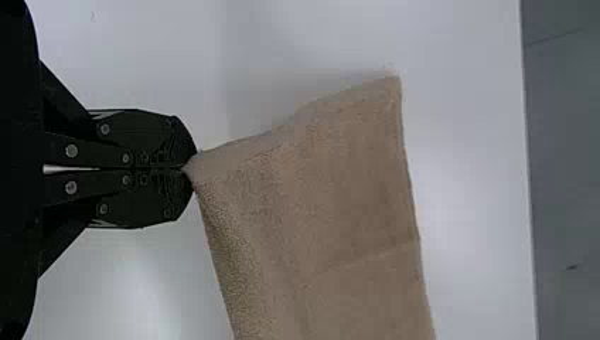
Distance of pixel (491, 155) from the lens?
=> 0.378 m or so.
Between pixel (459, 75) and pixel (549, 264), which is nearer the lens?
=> Pretty sure it's pixel (459, 75).
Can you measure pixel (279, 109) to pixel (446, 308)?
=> They're about 0.363 m apart.
